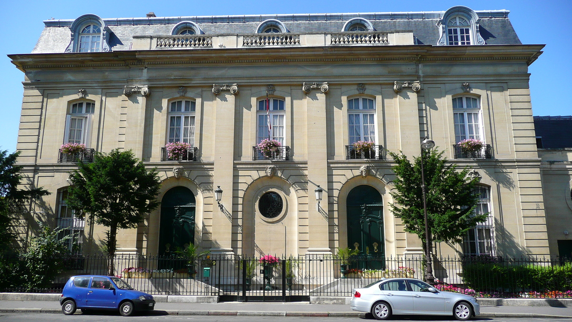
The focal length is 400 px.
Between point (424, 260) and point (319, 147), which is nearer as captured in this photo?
point (424, 260)

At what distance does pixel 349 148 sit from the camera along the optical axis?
21188 millimetres

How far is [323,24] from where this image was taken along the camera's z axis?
24.2 meters

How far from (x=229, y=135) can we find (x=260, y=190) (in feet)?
11.0

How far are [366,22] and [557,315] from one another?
676 inches

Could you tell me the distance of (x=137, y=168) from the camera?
18.6 meters

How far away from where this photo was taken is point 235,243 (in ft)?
66.5

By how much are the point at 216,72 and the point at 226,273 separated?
35.2ft

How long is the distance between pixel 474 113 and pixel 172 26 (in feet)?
60.0

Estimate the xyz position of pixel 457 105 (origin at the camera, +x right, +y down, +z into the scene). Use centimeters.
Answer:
(937, -305, 2195)

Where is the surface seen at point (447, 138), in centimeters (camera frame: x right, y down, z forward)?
(856, -121, 2123)

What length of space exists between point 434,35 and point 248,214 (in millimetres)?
14745

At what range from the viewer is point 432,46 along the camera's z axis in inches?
859

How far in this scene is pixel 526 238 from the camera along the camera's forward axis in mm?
19875

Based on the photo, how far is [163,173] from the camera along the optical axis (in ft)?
69.3

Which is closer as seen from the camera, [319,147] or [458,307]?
[458,307]

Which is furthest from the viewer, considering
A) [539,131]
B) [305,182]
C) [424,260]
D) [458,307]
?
[539,131]

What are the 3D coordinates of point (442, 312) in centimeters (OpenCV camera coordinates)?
(489, 473, 1254)

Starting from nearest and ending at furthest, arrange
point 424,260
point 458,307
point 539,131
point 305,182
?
point 458,307
point 424,260
point 305,182
point 539,131

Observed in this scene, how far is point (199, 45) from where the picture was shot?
22.5m

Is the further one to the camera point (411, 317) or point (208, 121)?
point (208, 121)

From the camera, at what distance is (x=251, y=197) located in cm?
2102

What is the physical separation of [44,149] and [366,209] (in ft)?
58.1
